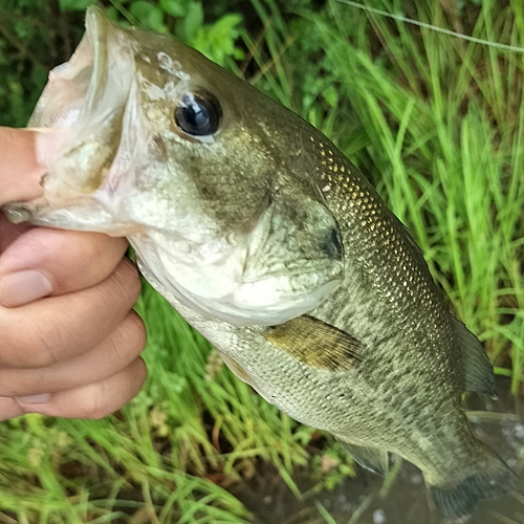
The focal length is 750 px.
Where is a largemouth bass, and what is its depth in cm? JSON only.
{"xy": [268, 250], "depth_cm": 30.2}
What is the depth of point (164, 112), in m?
0.275
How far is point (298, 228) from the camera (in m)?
0.308
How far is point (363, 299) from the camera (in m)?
0.345
